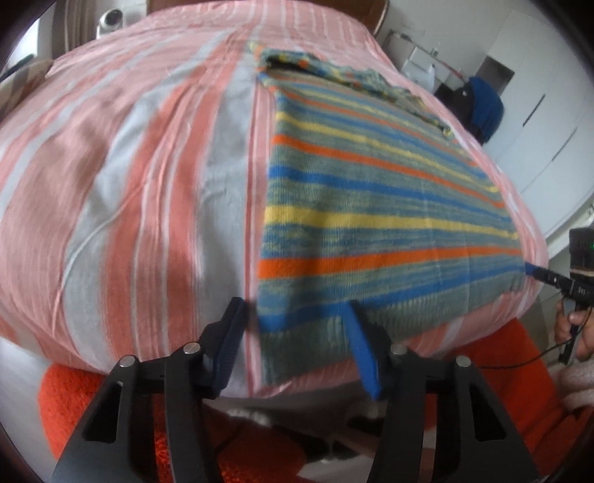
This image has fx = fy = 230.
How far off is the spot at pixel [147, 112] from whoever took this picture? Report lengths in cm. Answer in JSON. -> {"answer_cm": 12.9}
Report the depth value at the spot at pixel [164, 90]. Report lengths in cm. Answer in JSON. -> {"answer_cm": 15.0}
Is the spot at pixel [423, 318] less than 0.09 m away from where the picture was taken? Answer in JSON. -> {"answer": false}
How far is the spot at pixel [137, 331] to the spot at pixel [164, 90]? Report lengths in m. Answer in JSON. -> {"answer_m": 0.200}
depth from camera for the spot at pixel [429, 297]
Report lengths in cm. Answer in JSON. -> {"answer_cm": 13.8}
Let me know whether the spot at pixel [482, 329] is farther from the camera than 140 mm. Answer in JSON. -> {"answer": true}
